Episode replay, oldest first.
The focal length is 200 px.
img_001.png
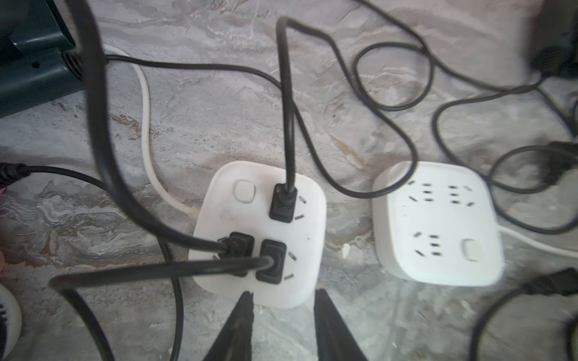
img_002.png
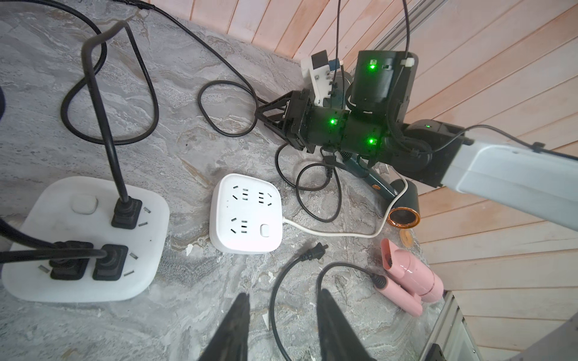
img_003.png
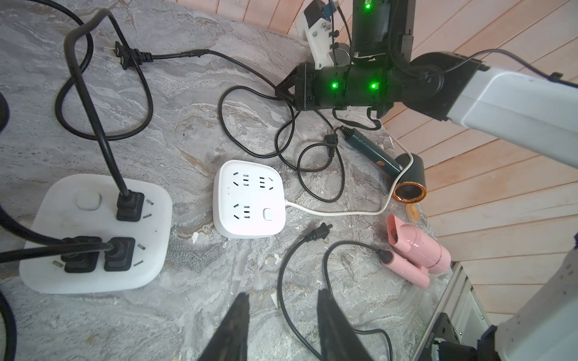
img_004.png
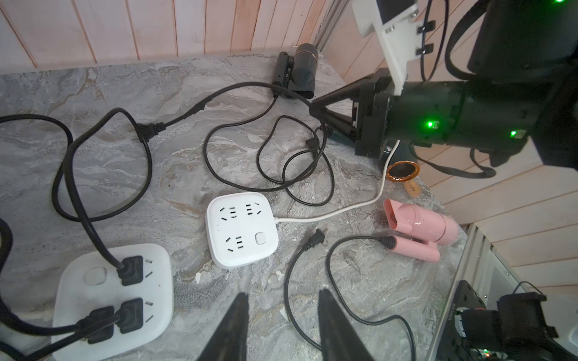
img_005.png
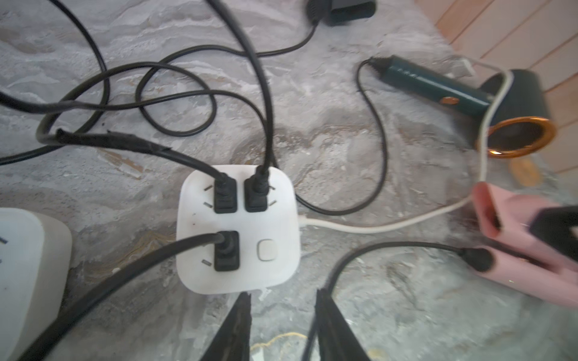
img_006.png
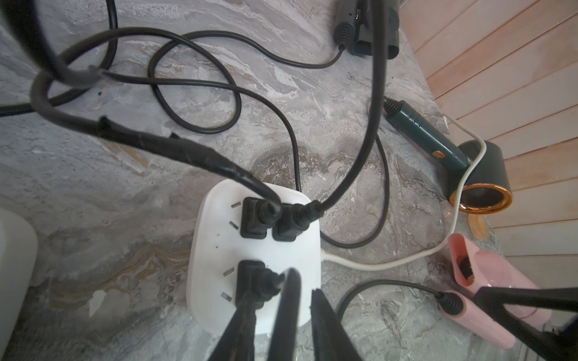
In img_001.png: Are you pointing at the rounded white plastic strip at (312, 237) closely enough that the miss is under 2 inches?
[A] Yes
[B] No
[A]
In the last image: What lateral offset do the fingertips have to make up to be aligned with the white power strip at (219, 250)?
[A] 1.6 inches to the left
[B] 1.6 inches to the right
[A]
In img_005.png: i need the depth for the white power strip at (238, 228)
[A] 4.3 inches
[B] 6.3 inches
[B]
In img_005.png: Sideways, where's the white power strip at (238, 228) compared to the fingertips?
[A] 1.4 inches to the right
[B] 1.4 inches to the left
[B]
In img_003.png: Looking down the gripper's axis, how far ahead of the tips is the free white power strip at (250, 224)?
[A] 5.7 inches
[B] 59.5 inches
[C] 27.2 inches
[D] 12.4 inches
[A]
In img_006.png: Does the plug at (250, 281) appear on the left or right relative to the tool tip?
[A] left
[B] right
[A]
